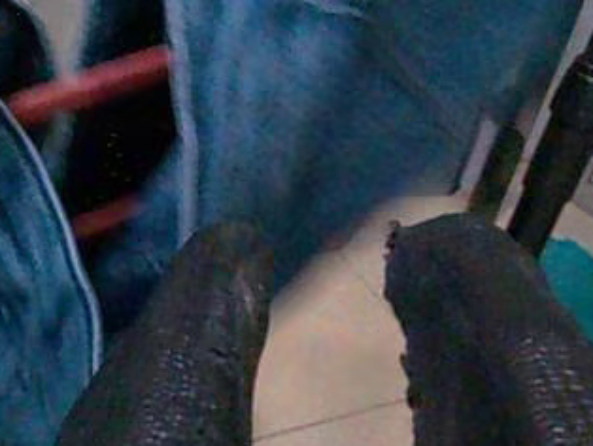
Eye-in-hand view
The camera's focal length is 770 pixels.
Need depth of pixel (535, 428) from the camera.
About 6.3cm

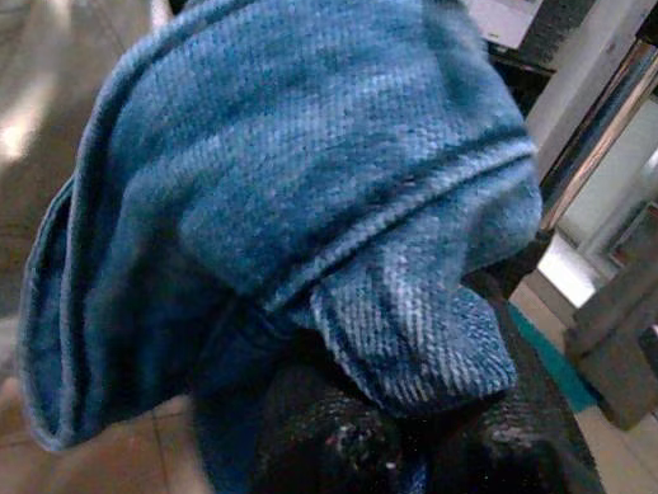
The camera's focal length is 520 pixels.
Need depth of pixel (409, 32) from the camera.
About 6.8cm

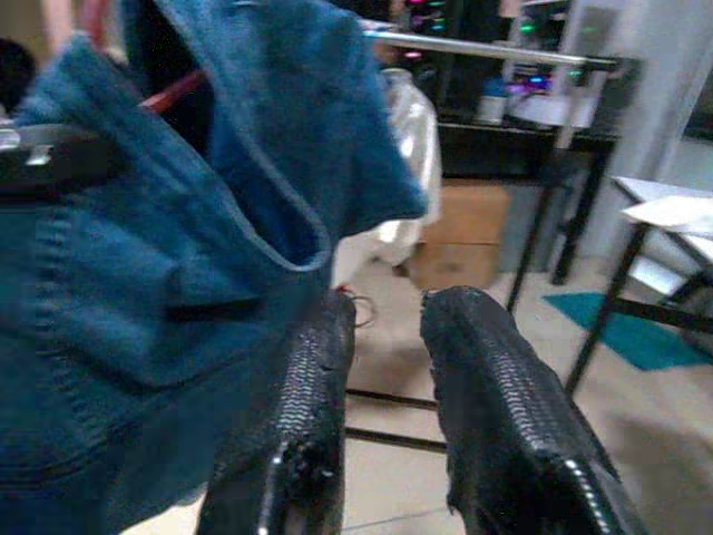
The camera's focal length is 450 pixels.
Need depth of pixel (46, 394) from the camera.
About 23.7cm

